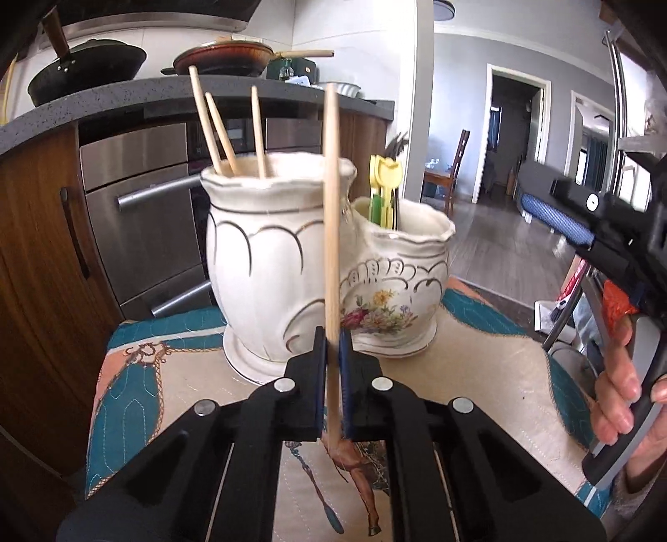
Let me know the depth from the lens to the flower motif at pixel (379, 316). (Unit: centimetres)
~16.8 cm
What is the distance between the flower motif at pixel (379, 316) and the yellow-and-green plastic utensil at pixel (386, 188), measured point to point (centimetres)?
~9.7 cm
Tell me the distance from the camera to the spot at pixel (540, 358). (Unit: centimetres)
~19.7 cm
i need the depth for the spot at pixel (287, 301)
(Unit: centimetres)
~12.6 cm
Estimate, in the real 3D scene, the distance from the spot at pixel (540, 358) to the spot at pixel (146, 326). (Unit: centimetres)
~41.9 cm
